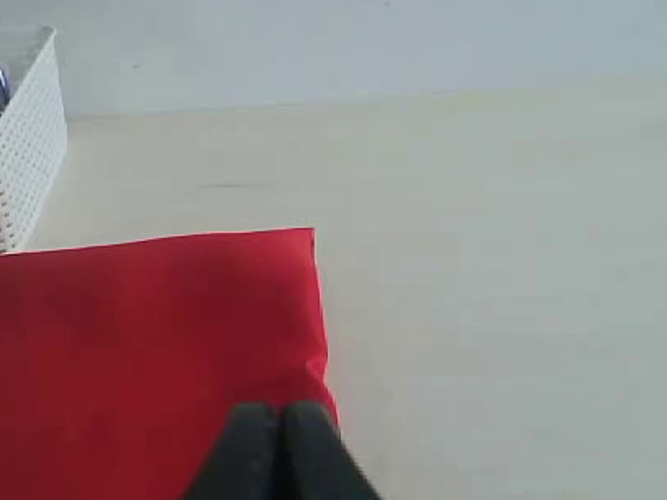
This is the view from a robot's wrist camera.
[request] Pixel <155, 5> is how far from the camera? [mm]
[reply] roughly 632 mm
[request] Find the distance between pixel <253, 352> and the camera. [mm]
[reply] roughly 396 mm
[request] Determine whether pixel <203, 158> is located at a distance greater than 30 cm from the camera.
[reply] yes
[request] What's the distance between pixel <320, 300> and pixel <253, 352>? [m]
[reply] roughly 0.067 m
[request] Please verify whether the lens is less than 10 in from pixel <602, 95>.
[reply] no
